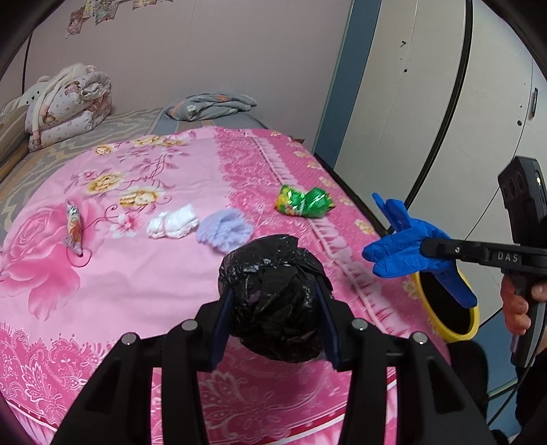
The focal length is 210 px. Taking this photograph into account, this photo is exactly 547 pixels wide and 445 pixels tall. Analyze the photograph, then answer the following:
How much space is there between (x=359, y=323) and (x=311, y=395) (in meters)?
0.14

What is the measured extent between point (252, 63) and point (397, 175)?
1299mm

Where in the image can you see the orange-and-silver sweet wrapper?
(74, 228)

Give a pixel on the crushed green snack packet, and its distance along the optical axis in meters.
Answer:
[303,202], 0.374 meters

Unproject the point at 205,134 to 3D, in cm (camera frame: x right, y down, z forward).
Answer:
(-25.5, -36.9, 69.3)

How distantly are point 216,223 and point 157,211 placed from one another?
145mm

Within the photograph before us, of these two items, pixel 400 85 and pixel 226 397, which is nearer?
pixel 226 397

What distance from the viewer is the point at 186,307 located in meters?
0.22

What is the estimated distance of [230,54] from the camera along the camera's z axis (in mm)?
1109

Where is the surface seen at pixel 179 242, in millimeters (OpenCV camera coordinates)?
(-142, 15, 296)

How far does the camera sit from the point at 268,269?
0.11m

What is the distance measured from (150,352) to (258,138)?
713 mm

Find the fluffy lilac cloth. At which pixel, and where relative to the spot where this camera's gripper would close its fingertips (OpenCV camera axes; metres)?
(224, 229), offset (-0.064, -0.039, 0.141)

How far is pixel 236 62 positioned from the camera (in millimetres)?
1170

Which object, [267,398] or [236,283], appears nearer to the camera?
[236,283]

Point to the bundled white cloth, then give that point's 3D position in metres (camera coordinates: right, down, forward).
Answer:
(173,224), at (-0.150, -0.013, 0.289)

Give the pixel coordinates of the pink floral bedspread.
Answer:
(154, 274)

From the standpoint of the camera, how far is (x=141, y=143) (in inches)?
22.68

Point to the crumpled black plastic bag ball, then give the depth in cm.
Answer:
[274, 301], 9.5 cm

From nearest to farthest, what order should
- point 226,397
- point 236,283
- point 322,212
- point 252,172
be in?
point 236,283
point 226,397
point 322,212
point 252,172

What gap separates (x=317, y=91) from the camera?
58.12 inches

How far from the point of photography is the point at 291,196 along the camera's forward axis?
0.38m

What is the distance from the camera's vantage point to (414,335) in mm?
62
